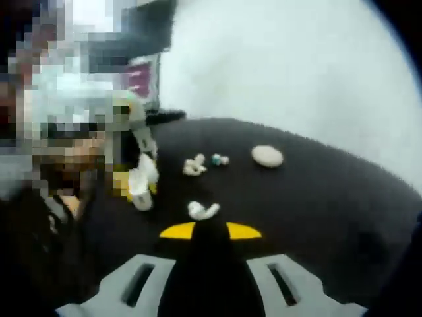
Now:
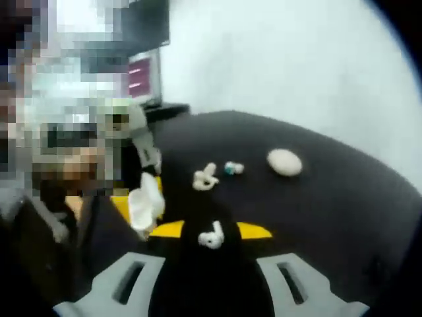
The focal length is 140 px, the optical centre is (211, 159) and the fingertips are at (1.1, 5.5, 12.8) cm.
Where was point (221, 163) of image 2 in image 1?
[209, 154]
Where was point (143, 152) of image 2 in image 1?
[141, 142]
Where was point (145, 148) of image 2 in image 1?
[143, 139]
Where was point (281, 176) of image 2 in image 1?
[263, 166]
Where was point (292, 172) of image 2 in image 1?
[274, 163]
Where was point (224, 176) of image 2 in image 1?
[211, 166]
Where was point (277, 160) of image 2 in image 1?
[260, 154]
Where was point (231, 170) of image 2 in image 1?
[218, 161]
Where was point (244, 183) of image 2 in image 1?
[229, 172]
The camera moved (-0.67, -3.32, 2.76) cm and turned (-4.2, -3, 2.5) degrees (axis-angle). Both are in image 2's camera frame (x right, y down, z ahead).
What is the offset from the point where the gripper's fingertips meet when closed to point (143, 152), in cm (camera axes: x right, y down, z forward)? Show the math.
Same point in image 1: (141, 142)
Lens distortion: too large to triangulate
Depth by eye ≈ 17.9 cm
Right of the camera ≈ -9.4 cm
Down from the camera ≈ -0.9 cm
From the fingertips = (right, down, depth) - fingertips = (-9.4, -0.9, 17.9) - (1.1, 5.5, 12.8) = (-10.5, -6.4, 5.1) cm
Would closing now pinch that exact spot? no
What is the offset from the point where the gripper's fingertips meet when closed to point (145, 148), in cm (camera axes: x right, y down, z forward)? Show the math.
Same point in image 1: (143, 139)
Lens distortion: too large to triangulate
Depth by eye ≈ 18.4 cm
Right of the camera ≈ -9.4 cm
Down from the camera ≈ -1.5 cm
From the fingertips = (right, down, depth) - fingertips = (-9.4, -1.5, 18.4) - (1.1, 5.5, 12.8) = (-10.5, -7.0, 5.6) cm
Would closing now pinch that exact spot? no
